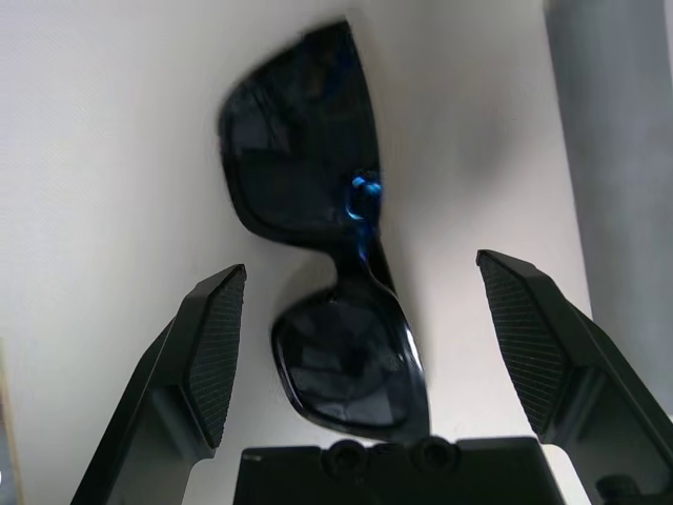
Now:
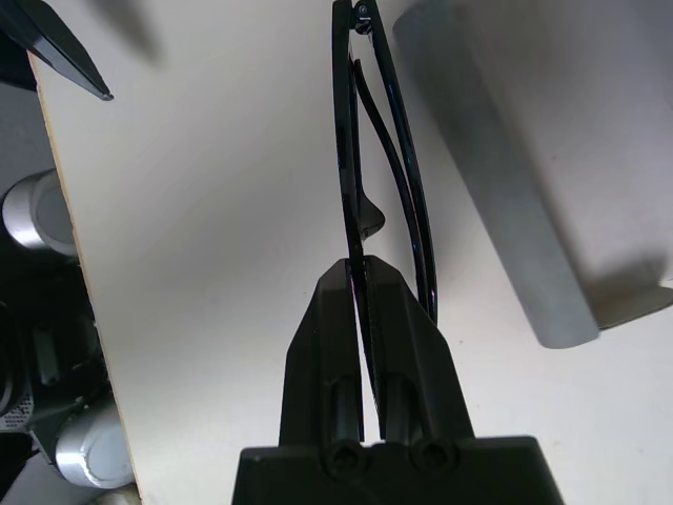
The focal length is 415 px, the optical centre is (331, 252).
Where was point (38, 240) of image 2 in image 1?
out of view
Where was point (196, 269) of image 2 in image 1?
hidden
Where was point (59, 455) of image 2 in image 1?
out of view
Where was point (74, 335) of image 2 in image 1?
out of view
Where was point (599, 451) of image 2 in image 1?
out of view
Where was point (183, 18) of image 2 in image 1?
out of view
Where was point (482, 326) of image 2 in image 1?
hidden
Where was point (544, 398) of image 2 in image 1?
hidden
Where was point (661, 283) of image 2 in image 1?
out of view
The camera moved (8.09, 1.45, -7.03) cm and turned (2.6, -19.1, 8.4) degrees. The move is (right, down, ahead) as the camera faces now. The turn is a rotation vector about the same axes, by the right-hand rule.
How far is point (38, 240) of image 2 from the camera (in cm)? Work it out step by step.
In image 1: out of view, so can't triangulate
Depth by eye ≈ 39.8 cm
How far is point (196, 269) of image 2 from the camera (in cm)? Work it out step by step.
In image 1: hidden, so can't triangulate
Depth by eye ≈ 21.6 cm
